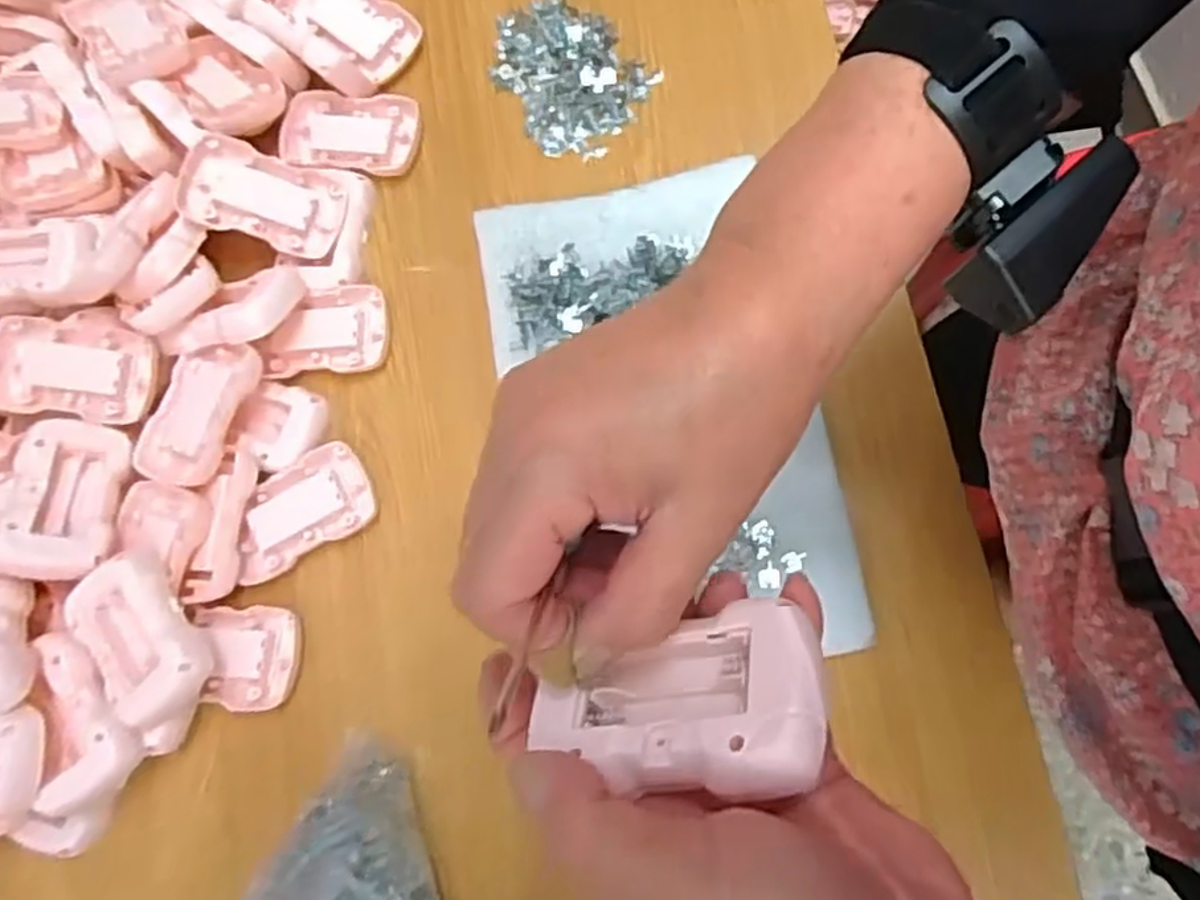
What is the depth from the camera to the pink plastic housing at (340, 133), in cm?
58.0
